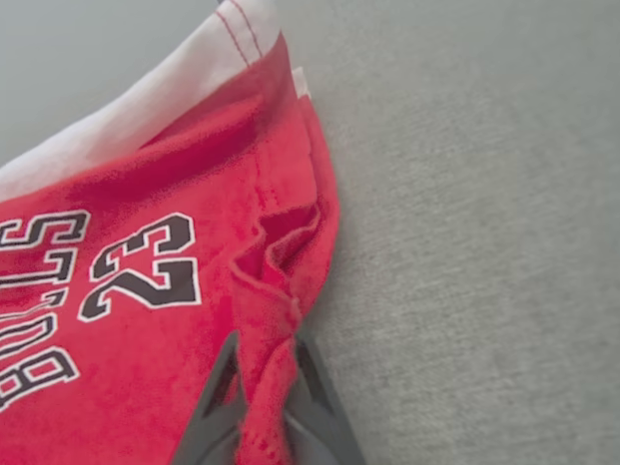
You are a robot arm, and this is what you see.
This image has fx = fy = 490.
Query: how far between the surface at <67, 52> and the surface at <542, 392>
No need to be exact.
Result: 26 inches
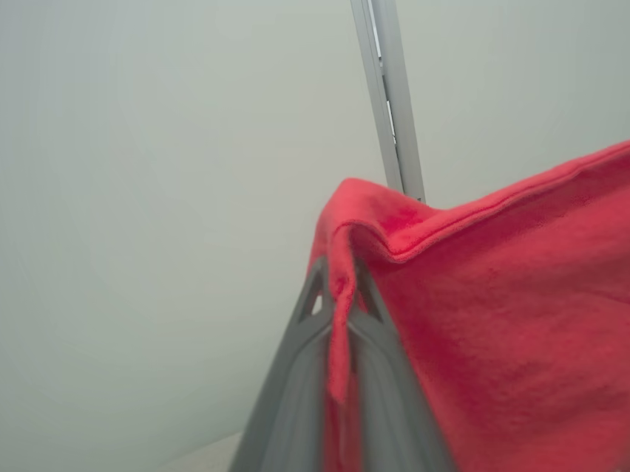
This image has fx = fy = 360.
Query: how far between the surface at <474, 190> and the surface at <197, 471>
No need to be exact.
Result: 26 inches
